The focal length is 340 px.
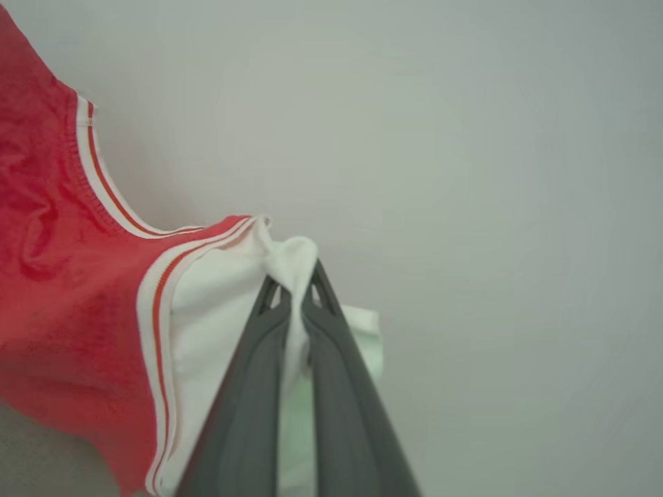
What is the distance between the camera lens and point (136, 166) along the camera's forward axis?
1.002 ft

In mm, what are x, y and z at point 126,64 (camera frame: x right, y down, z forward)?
(-180, -163, 271)

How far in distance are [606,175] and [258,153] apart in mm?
256

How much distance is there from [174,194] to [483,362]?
0.33 m

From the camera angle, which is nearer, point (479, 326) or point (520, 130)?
point (520, 130)

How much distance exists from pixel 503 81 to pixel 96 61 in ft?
1.10

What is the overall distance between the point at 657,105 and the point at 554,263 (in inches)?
4.69

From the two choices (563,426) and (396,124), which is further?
(563,426)

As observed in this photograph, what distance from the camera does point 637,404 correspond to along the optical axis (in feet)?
0.99

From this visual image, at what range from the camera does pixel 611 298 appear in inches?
10.77

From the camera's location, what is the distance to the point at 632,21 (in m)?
0.21

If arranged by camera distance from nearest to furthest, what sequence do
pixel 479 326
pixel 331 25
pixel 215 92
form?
pixel 331 25 → pixel 215 92 → pixel 479 326

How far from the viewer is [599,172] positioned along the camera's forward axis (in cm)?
24.9

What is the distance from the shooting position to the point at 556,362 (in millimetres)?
300

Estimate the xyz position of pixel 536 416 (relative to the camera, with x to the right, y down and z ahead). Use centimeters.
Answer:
(18.7, 15.4, 32.4)

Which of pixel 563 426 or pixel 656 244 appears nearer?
pixel 656 244

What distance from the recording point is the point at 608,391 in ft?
0.99

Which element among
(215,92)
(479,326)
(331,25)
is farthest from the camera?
(479,326)

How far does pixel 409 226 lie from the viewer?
0.28 meters

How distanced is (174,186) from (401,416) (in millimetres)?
327

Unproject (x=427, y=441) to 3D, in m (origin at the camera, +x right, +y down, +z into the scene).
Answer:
(0.100, 0.202, 0.362)

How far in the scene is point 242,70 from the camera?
25.7cm

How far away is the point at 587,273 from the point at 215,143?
314 millimetres
